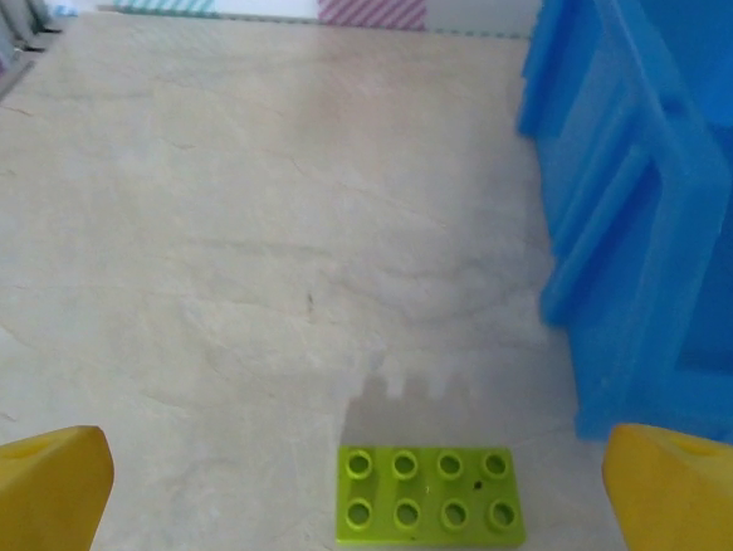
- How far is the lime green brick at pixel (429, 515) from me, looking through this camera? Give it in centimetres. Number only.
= 16.6
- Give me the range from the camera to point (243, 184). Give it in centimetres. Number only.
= 27.2
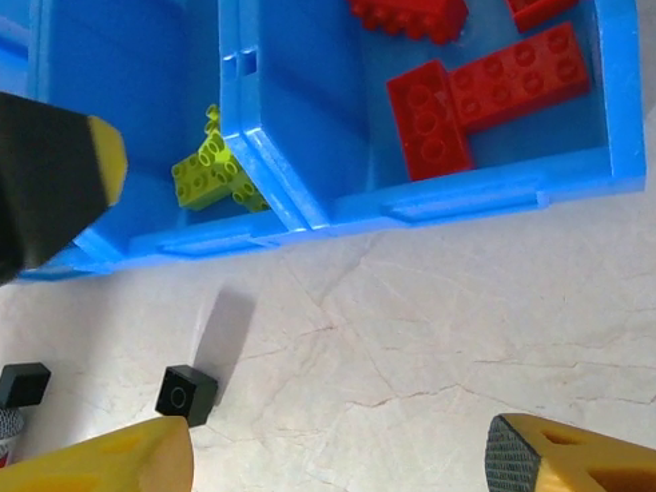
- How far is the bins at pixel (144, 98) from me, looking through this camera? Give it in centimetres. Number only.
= 37.0
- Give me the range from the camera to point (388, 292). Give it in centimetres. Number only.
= 30.7
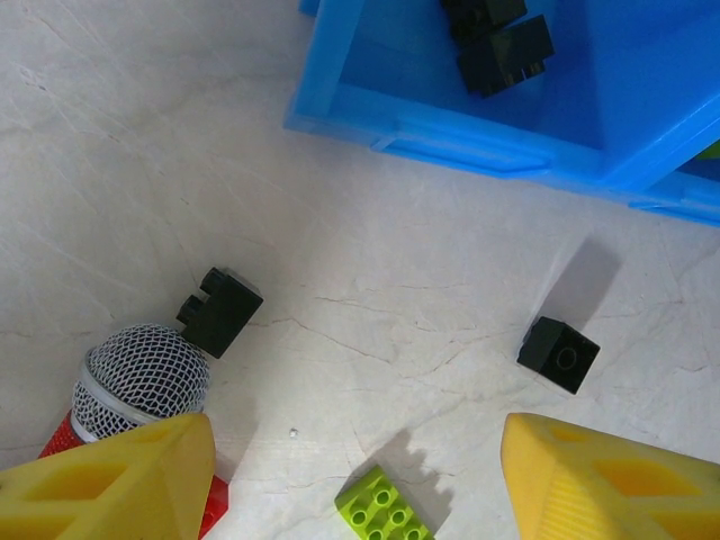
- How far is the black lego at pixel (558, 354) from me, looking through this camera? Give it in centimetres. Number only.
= 24.4
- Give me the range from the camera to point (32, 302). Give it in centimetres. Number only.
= 19.1
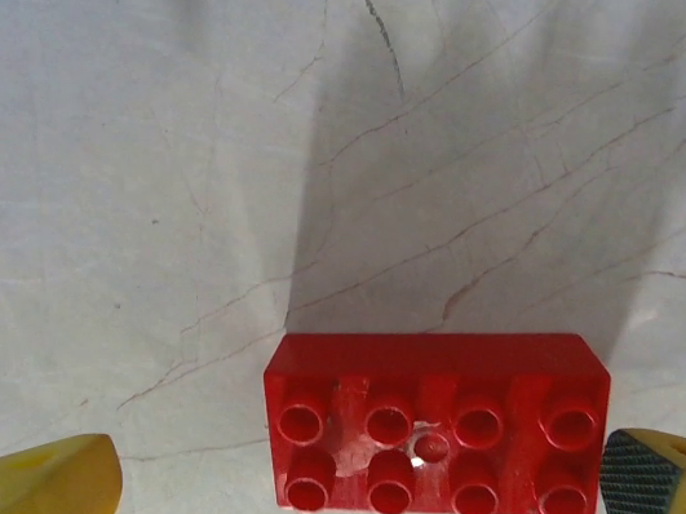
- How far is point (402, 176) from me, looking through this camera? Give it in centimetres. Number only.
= 10.2
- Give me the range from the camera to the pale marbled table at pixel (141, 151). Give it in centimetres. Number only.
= 10.7
